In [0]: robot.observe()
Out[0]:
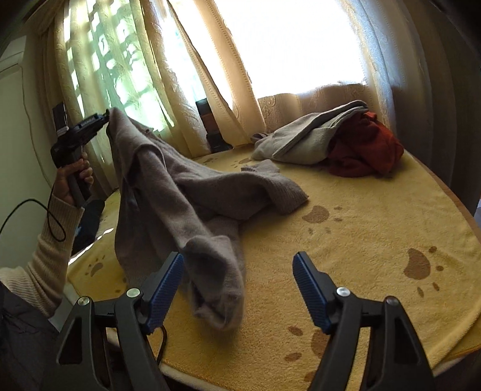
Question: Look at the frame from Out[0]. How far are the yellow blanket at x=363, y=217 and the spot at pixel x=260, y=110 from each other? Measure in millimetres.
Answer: 484

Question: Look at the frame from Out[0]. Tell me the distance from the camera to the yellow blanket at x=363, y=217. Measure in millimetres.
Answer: 222

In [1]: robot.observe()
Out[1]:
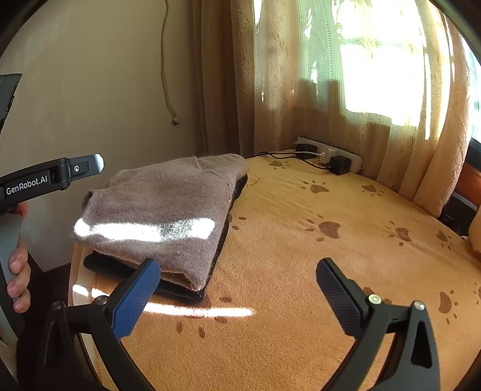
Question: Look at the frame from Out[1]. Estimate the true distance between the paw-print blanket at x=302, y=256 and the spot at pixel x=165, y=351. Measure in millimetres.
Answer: 204

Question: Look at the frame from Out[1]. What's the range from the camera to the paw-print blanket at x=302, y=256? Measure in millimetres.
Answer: 232

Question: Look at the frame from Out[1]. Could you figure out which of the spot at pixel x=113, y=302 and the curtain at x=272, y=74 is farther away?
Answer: curtain at x=272, y=74

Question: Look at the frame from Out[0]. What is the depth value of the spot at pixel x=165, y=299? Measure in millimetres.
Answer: 74

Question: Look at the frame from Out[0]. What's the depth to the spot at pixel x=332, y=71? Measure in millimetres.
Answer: 491

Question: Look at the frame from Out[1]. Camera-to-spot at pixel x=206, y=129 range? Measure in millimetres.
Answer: 877

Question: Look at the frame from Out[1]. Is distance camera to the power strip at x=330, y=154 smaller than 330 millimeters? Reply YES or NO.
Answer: NO

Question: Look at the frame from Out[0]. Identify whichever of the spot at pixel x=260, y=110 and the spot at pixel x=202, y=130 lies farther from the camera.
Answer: spot at pixel x=202, y=130

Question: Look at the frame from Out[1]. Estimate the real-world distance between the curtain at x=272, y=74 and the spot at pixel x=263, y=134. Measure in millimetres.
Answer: 229

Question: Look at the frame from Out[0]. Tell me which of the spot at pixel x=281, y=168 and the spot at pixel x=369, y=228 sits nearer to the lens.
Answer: spot at pixel x=369, y=228

